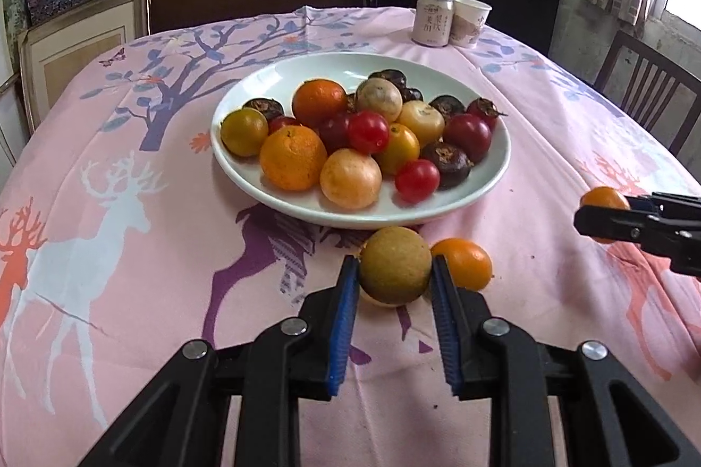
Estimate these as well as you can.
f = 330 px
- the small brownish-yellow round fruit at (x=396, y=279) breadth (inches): 1
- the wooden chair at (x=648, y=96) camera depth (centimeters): 73
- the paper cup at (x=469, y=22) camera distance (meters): 0.51
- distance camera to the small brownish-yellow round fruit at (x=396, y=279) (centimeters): 11
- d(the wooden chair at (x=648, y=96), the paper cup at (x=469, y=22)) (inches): 26
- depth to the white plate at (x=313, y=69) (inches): 14
